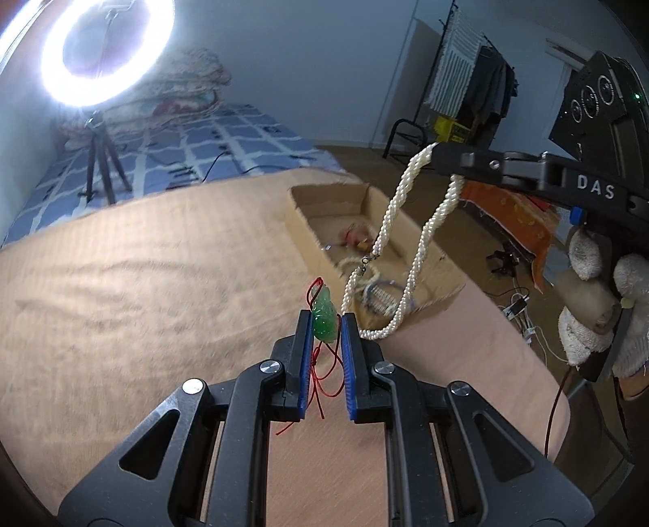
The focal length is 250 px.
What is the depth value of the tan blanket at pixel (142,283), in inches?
10.1 in
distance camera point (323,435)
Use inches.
7.4 in
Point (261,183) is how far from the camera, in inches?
19.1 in
